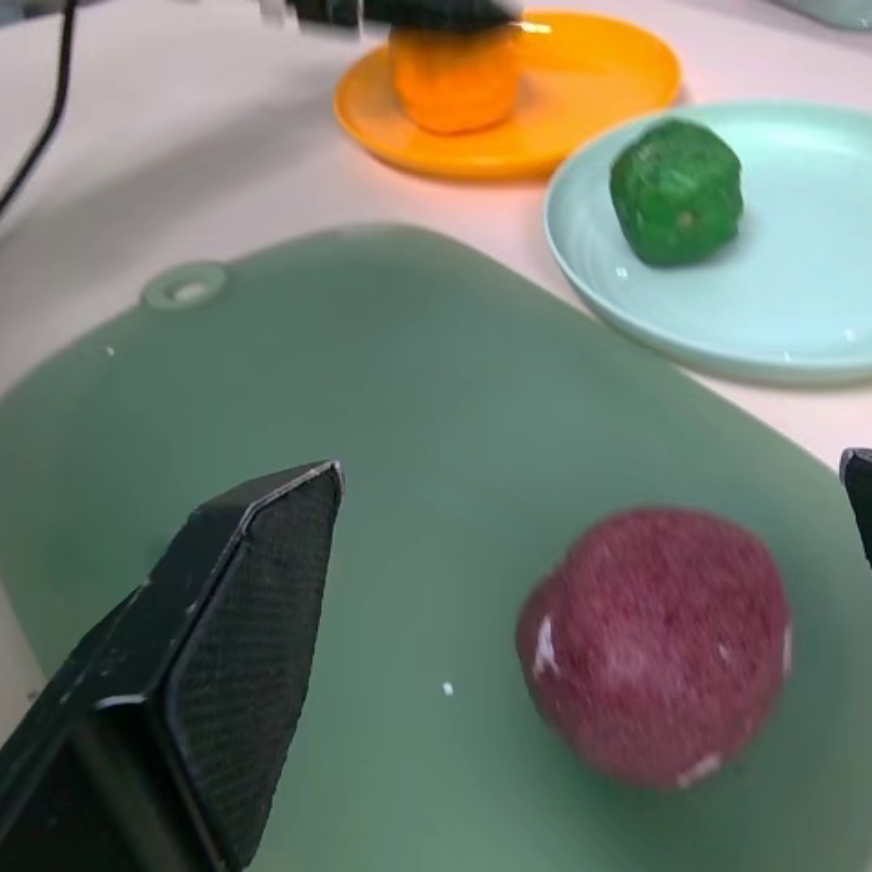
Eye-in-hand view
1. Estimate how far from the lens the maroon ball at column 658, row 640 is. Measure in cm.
approximately 14.2 centimeters
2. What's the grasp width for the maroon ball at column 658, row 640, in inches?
approximately 2.3 inches
